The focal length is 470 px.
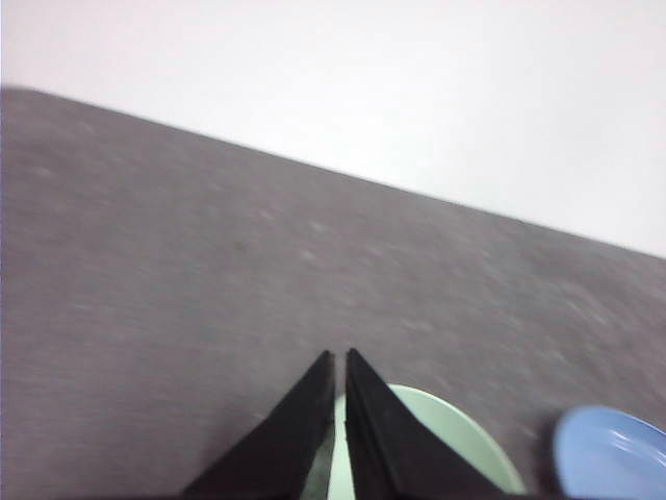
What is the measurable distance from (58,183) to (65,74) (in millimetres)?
242

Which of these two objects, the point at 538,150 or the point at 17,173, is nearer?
the point at 17,173

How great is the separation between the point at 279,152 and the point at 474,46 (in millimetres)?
327

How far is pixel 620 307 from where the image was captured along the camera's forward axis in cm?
71.7

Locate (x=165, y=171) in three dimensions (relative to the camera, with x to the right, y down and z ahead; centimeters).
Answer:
(-21.7, -9.9, 58.9)

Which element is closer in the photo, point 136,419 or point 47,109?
point 136,419

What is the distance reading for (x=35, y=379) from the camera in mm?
307

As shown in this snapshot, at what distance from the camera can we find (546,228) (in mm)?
905

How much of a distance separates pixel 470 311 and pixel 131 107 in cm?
54.4

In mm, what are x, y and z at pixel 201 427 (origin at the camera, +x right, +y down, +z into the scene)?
(-94, 119, 319)

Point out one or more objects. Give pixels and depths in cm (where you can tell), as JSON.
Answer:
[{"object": "green bowl", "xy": [452, 440]}, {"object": "blue plate", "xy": [611, 456], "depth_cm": 42.3}]

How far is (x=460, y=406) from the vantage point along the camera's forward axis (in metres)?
0.420

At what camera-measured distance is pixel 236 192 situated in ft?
1.991

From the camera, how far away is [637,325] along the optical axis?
685 mm

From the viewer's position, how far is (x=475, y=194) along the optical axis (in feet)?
2.764

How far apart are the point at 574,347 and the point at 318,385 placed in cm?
56.1

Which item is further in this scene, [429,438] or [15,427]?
[15,427]

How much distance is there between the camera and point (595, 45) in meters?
0.705
